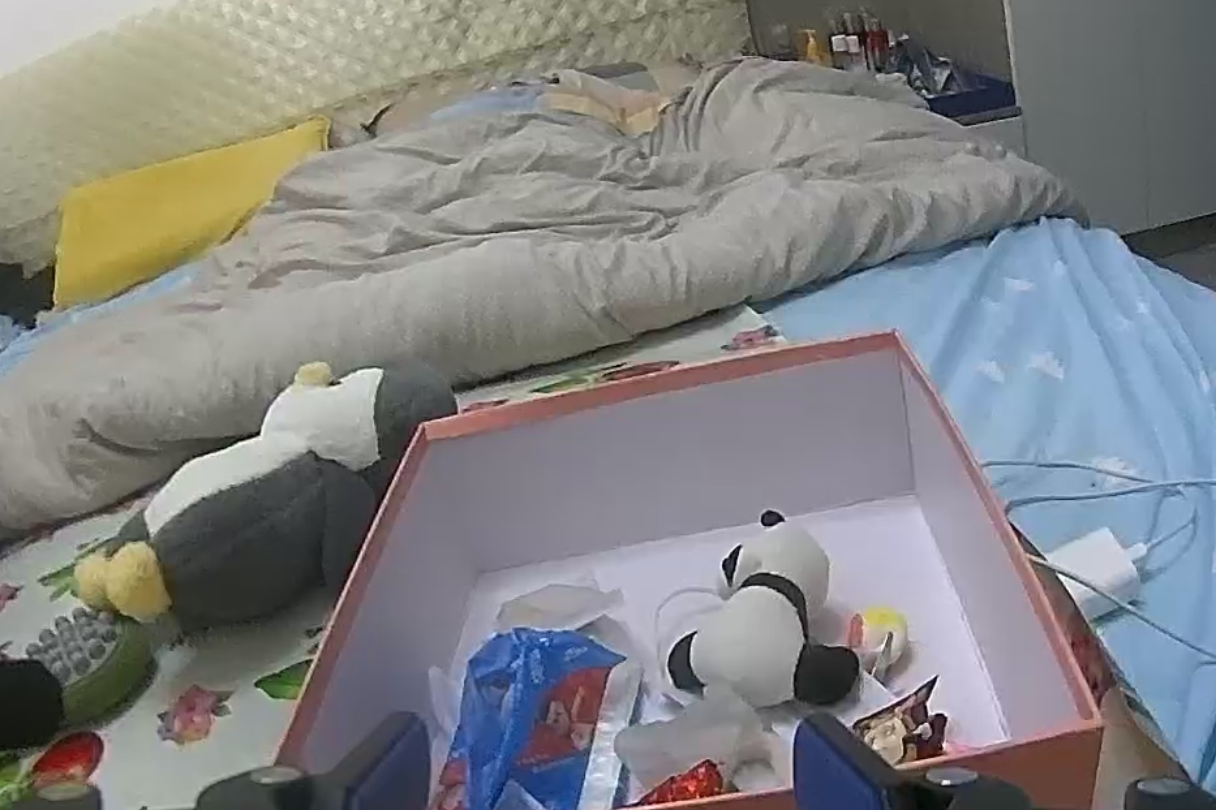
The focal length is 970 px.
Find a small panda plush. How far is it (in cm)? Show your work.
Pixel: (759, 645)
Edges: (726, 599), (857, 677)
Size in the image = sqrt((857 - 726)^2 + (677 - 599)^2) = 152 px
Actual size: about 7.7 cm
Distance from the camera = focal length * actual size / size in the image = 970 * 7.7 / 152 = 49.1 cm
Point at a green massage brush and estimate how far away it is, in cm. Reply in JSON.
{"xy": [99, 658], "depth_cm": 61.2}
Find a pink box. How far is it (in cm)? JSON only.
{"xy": [635, 481], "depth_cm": 62.3}
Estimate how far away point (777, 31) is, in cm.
206.7
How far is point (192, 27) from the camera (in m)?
1.81
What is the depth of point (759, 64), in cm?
139.0
